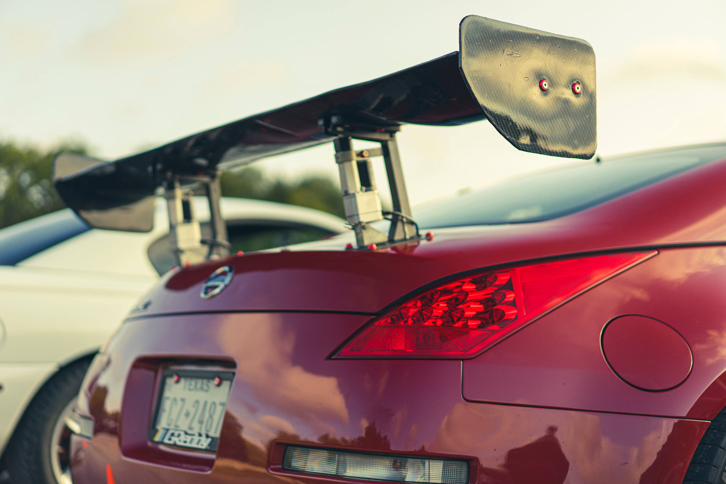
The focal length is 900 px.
**Question:** Distance of the wing mounting stanchion at pixel (365, 182) from the lens? No need to be exact. Answer in a sentence.
**Answer:** From the lens, the wing mounting stanchion at pixel (365, 182) is about 190 cm away.

**Question:** How far is the spot at (583, 238) from me, looking through this camera? No need to be exact. Answer in a sentence.
**Answer:** In this image, the depth of the spot at (583, 238) is roughly 161 cm.

**Question:** Depth-wise, which is further back, the taillight lens or the spot at (80, 339)? Answer in a sentence.
**Answer:** Seen from the camera, of the taillight lens and the spot at (80, 339) the further one is the spot at (80, 339).

